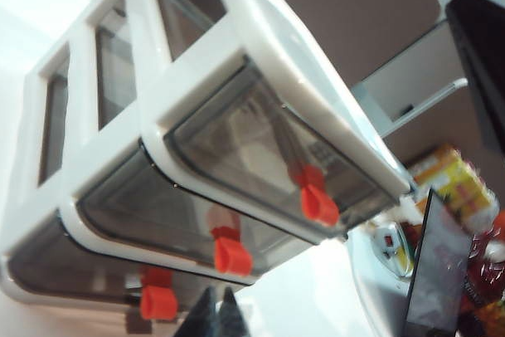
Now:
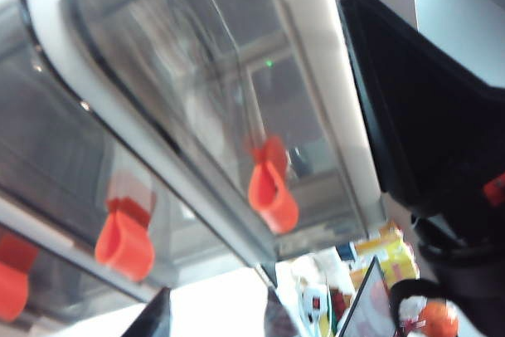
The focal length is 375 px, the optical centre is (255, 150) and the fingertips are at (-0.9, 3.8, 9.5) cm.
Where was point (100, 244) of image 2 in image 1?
[217, 261]
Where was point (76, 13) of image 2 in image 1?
[173, 143]
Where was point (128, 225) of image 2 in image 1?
[229, 244]
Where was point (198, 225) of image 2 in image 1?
[272, 229]
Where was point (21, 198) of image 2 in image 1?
[155, 245]
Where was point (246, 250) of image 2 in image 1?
[312, 236]
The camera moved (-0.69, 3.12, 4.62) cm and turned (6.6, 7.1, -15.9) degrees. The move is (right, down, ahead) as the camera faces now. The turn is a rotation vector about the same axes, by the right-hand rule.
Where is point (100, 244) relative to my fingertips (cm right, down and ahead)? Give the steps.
In image 1: (217, 261)
Lens distortion: small
Without the rotation = (217, 261) rotated by (-6.6, -7.1, 15.9) degrees = (130, 290)
Shift in y = 290 − 244 = 46 px
Pixels from centre = 290 − 150 = 140 px
Depth = (focal length × move down − pixels from centre × move ahead) / shift = (375 × 3.12 − 140 × 4.62) / 46 = (1170 − 646.8) / 46 = 523.2 / 46 = 11.4 cm
Right of the camera = (x − centre x) × depth / focal length = (100 − 255) × 11.4 / 375 = -4.7 cm
Down from the camera = (y − centre y) × depth / focal length = (244 − 150) × 11.4 / 375 = 2.9 cm
From the fingertips = (right, down, depth) − fingertips = (-4.7, 2.9, 11.4) − (-0.9, 3.8, 9.5) = (-3.8, -0.9, 1.9) cm
Between the fingers? no
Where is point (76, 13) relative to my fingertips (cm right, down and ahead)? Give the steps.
In image 1: (173, 143)
Lens distortion: small
Without the rotation = (173, 143) rotated by (-6.6, -7.1, 15.9) degrees = (122, 157)
Shift in y = 157 − 13 = 144 px
Pixels from centre = 157 − 150 = 7 px
Depth = (focal length × move down − pixels from centre × move ahead) / shift = (375 × 3.12 − 7 × 4.62) / 144 = (1170 − 32.34) / 144 = 1137.66 / 144 = 7.9 cm
Right of the camera = (x − centre x) × depth / focal length = (76 − 255) × 7.9 / 375 = -3.8 cm
Down from the camera = (y − centre y) × depth / focal length = (13 − 150) × 7.9 / 375 = -2.9 cm
From the fingertips = (right, down, depth) − fingertips = (-3.8, -2.9, 7.9) − (-0.9, 3.8, 9.5) = (-2.9, -6.7, -1.6) cm
Between the fingers? no
